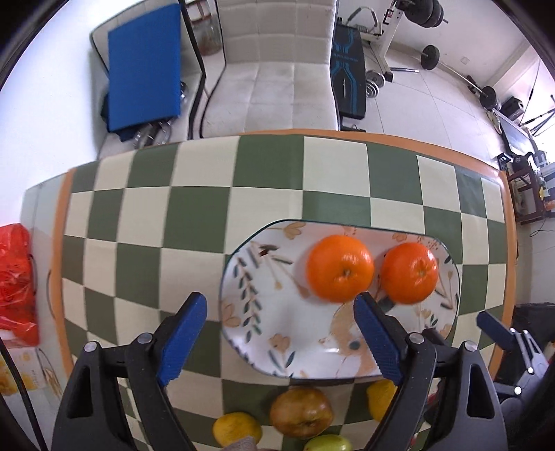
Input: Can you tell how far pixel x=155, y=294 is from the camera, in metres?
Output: It's roughly 0.220 m from the lens.
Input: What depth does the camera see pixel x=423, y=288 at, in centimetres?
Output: 16.4 cm or so.
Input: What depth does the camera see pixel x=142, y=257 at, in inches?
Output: That's 8.9 in.
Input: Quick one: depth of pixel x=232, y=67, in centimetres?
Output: 61.5 cm.
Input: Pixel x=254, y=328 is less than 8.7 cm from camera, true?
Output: no
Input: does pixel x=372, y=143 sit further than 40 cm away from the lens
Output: no
